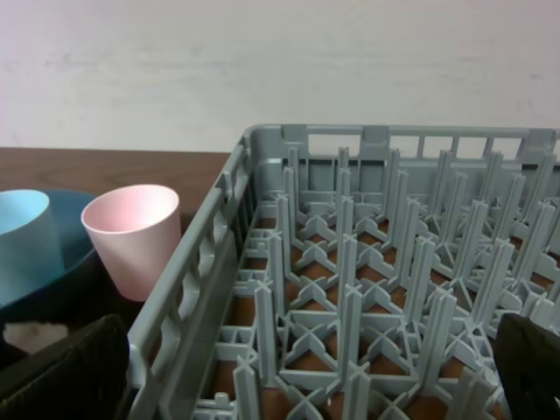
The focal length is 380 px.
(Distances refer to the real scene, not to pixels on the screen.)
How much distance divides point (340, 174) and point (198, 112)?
0.976 ft

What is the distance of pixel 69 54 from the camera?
590 mm

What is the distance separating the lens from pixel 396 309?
301 millimetres

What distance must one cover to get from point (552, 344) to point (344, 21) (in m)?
0.521

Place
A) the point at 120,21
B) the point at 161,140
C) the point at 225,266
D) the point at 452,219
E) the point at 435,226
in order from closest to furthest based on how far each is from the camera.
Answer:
the point at 225,266 < the point at 452,219 < the point at 435,226 < the point at 120,21 < the point at 161,140

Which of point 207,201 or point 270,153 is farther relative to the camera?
point 270,153

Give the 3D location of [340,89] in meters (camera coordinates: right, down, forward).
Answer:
(0.089, -0.178, 0.552)

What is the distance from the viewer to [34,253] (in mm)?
309

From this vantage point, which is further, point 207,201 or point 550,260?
point 550,260

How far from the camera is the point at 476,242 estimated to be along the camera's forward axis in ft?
1.043

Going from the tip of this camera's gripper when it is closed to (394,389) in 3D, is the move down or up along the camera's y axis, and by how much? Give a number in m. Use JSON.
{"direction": "down", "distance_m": 0.083}

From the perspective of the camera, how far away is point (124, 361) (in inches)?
3.79

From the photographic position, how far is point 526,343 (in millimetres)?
75

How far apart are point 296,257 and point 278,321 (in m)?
0.090

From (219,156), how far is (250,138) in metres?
0.215

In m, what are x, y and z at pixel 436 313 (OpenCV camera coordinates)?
(0.097, 0.063, 0.227)

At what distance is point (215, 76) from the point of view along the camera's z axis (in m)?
0.572

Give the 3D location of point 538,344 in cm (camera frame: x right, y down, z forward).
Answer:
(5.2, 2.7, 7.2)

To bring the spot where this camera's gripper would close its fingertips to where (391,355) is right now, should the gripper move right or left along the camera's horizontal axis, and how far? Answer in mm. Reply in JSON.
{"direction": "right", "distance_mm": 75}

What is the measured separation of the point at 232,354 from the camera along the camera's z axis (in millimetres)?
279

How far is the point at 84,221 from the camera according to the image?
30.1cm

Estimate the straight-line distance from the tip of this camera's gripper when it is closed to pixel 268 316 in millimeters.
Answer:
153

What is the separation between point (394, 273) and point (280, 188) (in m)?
0.176

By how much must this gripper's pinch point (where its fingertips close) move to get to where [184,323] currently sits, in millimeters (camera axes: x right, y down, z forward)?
(-63, 35, 139)

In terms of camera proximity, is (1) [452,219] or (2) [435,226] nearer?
(1) [452,219]

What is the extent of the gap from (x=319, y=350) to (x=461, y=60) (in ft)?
1.467

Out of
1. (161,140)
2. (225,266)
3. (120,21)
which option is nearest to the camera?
(225,266)
